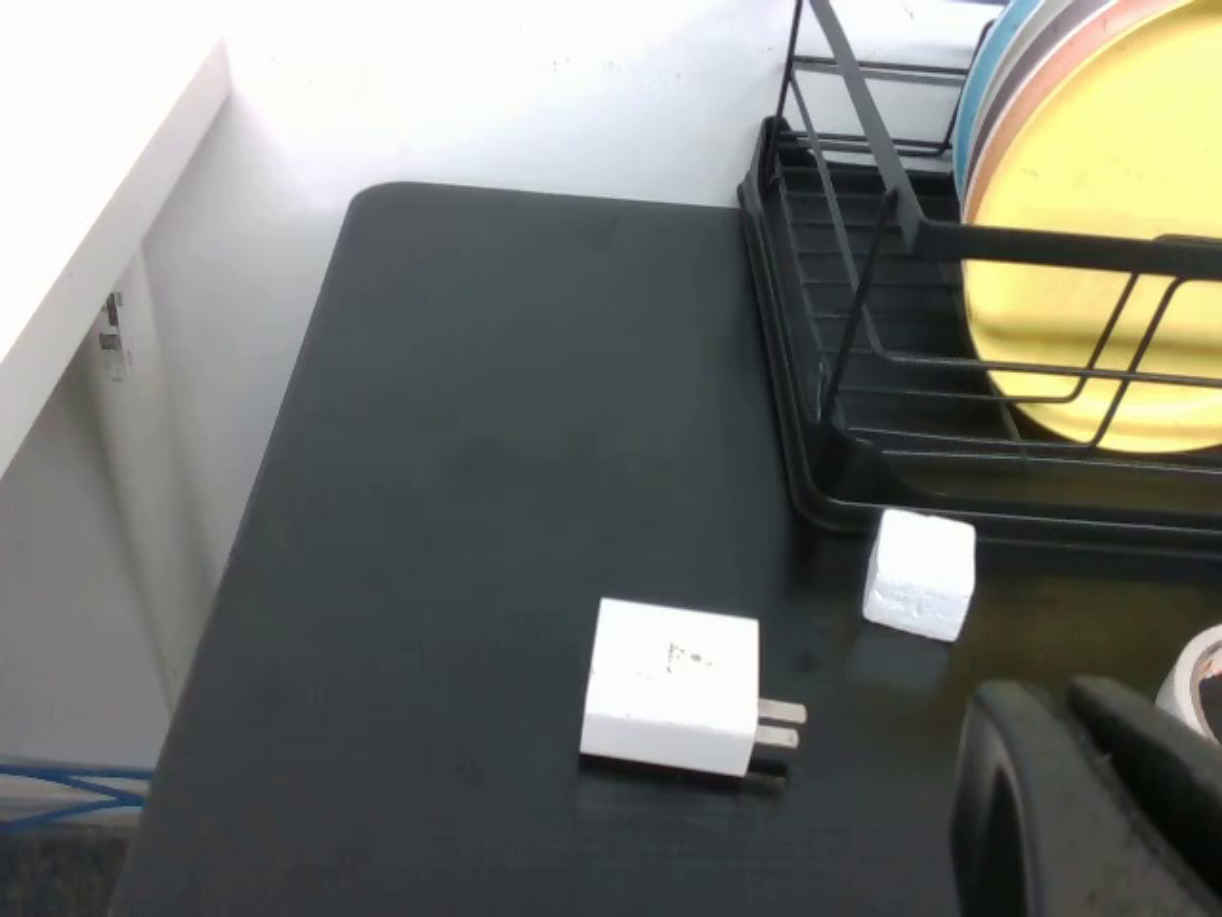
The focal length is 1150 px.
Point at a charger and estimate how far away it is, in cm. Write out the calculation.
Position in the image: (673, 692)
Endpoints: (686, 769), (708, 614)
Size in pixels = √((708 - 686)² + (769 - 614)²) = 157 px
Physical size ≈ 5.2 cm
Distance from the camera = focal length × physical size / size in pixels = 1150 × 5.2 / 157 = 38.1 cm
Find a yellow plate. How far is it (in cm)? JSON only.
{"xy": [1117, 157], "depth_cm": 45.4}
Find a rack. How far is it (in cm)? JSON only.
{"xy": [892, 415], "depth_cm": 51.5}
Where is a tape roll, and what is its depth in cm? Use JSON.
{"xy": [1198, 663], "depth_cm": 40.5}
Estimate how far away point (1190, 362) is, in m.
0.486
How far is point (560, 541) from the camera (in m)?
0.455
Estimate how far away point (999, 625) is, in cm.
43.6
